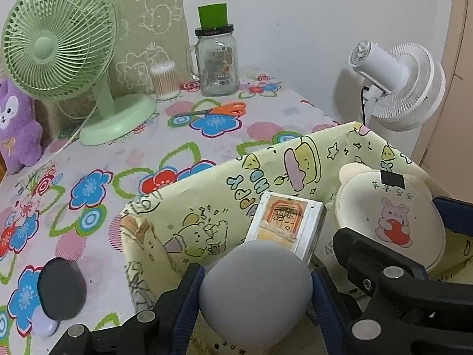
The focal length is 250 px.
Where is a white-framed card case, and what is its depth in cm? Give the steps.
Pixel: (285, 225)
Opposite edges: (255, 211), (319, 235)
Size in the image = sqrt((319 - 255)^2 + (235 - 211)^2) = 68 px
Physical size ≈ 4.5 cm
Depth = focal length * physical size / size in the image = 250 * 4.5 / 68 = 16.5 cm
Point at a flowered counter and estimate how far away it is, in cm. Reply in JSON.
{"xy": [92, 182], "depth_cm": 30.1}
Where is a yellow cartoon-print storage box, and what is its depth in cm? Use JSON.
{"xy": [212, 202], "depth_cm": 15.8}
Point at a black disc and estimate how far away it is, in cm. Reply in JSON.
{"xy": [62, 293], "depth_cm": 17.4}
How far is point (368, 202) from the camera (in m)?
0.13
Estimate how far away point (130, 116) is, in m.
0.39
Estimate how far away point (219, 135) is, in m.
0.35
